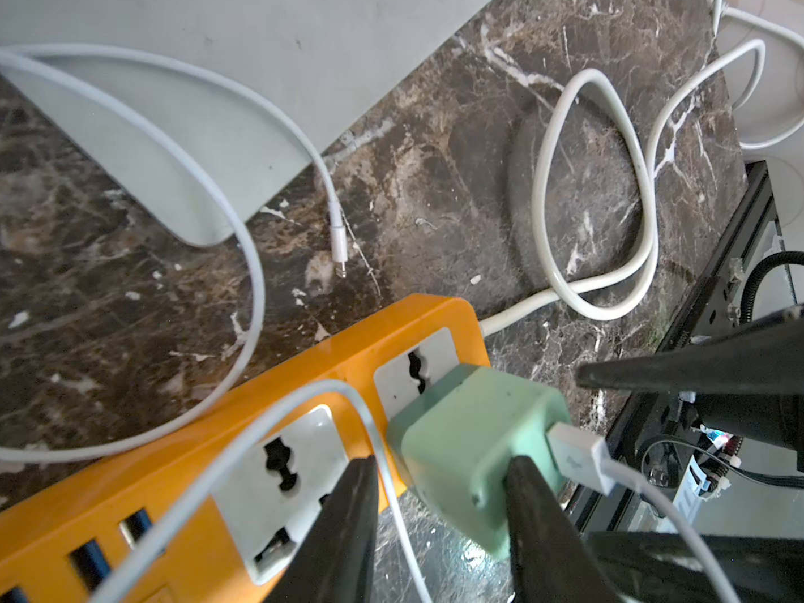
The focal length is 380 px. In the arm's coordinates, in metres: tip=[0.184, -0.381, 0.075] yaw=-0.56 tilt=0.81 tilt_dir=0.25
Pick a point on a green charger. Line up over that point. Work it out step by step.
Green charger: at (471, 441)
Where the gripper would land: (437, 477)
Gap right in the picture: about 0.010 m
Gap up in the picture: about 0.006 m
Picture right, in the arm's axes = (cos(yaw), sin(yaw)) = (cos(-0.56), sin(-0.56)) = (0.847, -0.531)
Picture up, in the arm's axes = (-sin(yaw), cos(yaw)) = (0.531, 0.847)
Move = gap right * picture right + gap up * picture up = 0.010 * (0.847, -0.531) + 0.006 * (0.531, 0.847) = (0.012, 0.000) m
New position = tip + move = (0.184, -0.381) + (0.012, 0.000) = (0.196, -0.381) m
Length of the move = sqrt(0.012^2 + 0.000^2) = 0.012 m
Lined up already (within 0.02 m)? 0.012 < 0.02, so yes
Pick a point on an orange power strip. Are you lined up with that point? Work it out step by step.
Orange power strip: at (77, 505)
Where the gripper would land: (437, 477)
Gap right in the picture: about -0.072 m
Gap up in the picture: about -0.002 m
Picture right, in the arm's axes = (cos(yaw), sin(yaw)) = (cos(-0.56), sin(-0.56)) = (0.847, -0.531)
Picture up, in the arm's axes = (-sin(yaw), cos(yaw)) = (0.531, 0.847)
Move = gap right * picture right + gap up * picture up = -0.072 * (0.847, -0.531) + (-0.002) * (0.531, 0.847) = (-0.062, 0.037) m
New position = tip + move = (0.184, -0.381) + (-0.062, 0.037) = (0.122, -0.344) m
Length of the move = sqrt((-0.062)^2 + 0.037^2) = 0.072 m
Lined up (within 0.02 m)? 0.072 >= 0.02, so no
